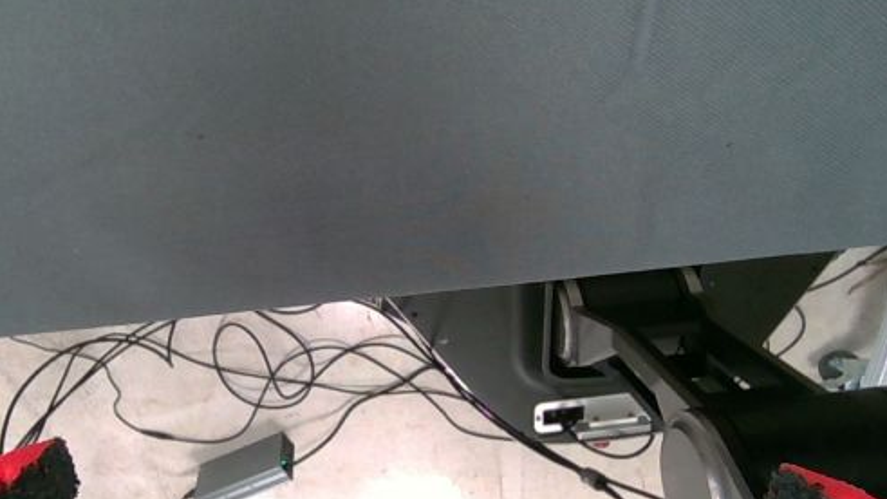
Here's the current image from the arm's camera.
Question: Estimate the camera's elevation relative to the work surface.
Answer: It's 201 millimeters up.

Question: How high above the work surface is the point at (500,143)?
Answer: It's 0 millimeters up.

